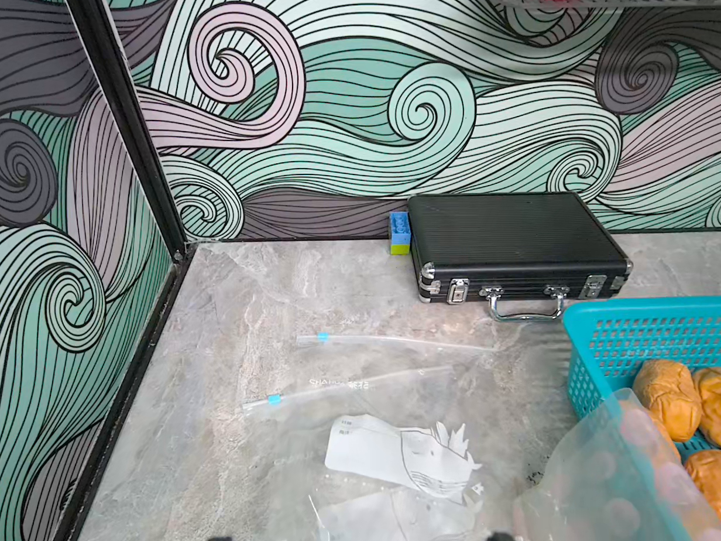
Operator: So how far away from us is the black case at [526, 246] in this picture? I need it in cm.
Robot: 58.6 cm
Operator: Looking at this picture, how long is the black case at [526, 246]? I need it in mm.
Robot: 302 mm
